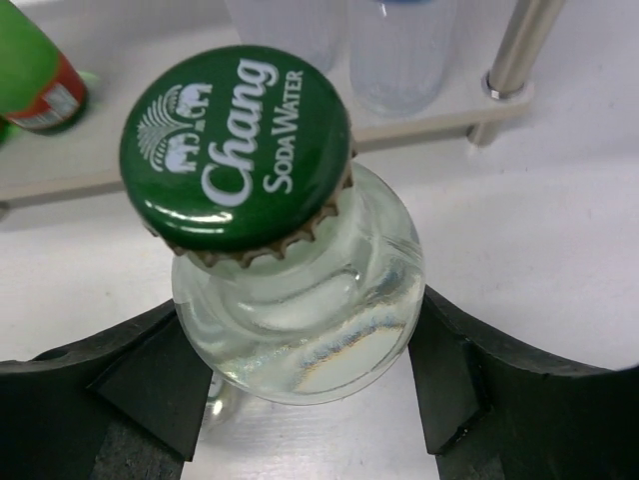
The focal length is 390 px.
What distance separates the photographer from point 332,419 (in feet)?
0.928

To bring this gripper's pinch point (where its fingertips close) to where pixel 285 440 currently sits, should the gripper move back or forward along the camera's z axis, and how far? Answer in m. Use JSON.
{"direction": "forward", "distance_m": 0.133}

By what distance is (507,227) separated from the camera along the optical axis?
314mm

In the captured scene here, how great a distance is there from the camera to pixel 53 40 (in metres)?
0.350

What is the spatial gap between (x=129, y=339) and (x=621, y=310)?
0.329m

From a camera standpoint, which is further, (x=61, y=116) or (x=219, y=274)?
(x=61, y=116)

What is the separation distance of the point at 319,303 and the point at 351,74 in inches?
9.20

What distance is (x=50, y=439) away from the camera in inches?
2.41

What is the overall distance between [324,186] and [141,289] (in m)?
0.315

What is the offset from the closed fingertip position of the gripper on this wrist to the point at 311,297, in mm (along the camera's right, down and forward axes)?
(2, -5, -62)

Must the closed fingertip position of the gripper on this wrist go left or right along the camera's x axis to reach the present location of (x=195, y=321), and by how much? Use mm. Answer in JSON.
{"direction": "left", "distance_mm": 29}

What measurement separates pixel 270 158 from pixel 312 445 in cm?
27.0

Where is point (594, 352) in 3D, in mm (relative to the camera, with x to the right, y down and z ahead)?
(192, 82, 279)

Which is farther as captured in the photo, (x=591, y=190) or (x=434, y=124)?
(x=591, y=190)

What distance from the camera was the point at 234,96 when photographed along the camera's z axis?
2.60 inches

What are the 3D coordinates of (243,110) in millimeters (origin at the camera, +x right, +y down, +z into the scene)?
(-14, -21, 65)

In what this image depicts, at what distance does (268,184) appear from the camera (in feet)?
0.200

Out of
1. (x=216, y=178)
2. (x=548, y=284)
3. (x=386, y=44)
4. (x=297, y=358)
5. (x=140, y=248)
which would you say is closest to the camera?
(x=216, y=178)

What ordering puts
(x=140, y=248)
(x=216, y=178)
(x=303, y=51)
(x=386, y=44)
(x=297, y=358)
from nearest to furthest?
(x=216, y=178)
(x=297, y=358)
(x=386, y=44)
(x=303, y=51)
(x=140, y=248)

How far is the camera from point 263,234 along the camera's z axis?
0.061 metres

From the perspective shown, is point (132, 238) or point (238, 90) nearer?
point (238, 90)

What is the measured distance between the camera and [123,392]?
78mm

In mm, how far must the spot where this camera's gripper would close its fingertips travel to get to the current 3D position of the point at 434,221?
199

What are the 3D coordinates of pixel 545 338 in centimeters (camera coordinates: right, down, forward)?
(16.0, 7.4, 28.5)

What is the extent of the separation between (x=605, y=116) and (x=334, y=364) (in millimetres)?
364

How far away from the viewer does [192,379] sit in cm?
11.5

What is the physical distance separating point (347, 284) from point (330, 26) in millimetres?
234
